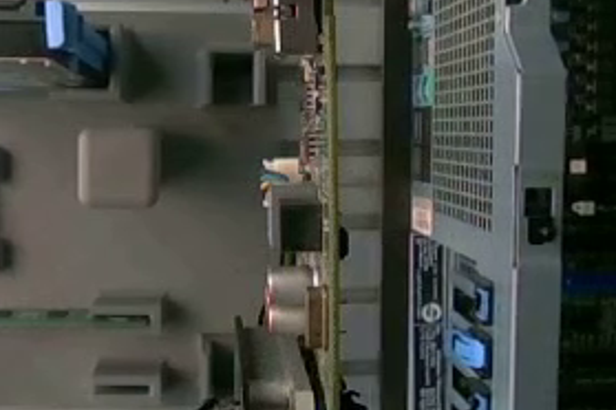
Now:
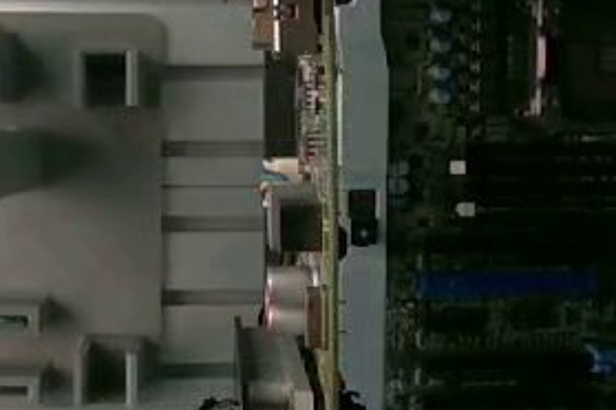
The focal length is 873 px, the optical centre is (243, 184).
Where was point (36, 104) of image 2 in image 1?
[154, 104]
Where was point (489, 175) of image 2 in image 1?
[608, 174]
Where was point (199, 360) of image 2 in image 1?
hidden
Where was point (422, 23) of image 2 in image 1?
hidden
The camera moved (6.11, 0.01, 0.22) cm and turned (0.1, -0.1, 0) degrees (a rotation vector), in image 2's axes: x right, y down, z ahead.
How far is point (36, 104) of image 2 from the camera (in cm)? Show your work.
Same point in image 1: (154, 104)
Lens distortion: small
Without the rotation = (154, 104) rotated by (-0.1, 0.1, 0) degrees = (156, 106)
Shift in x = 156 - 36 = 120 px
Pixels from centre = 156 - 243 = -87 px
Depth = (focal length * move right - pixels from centre * move ahead) / shift = (873 * 6.11 - (-87) * 0.22) / 120 = (5334.03 - (-19.14)) / 120 = 5353.17 / 120 = 44.6 cm
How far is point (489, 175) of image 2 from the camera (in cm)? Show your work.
Same point in image 1: (608, 174)
Lens distortion: small
Without the rotation = (608, 174) rotated by (-0.1, 0.1, 0) degrees = (610, 176)
Shift in x = 610 - 489 = 121 px
Pixels from centre = 610 - 243 = 367 px
Depth = (focal length * move right - pixels from centre * move ahead) / shift = (873 * 6.11 - 367 * 0.22) / 121 = (5334.03 - 80.74) / 121 = 5253.29 / 121 = 43.4 cm
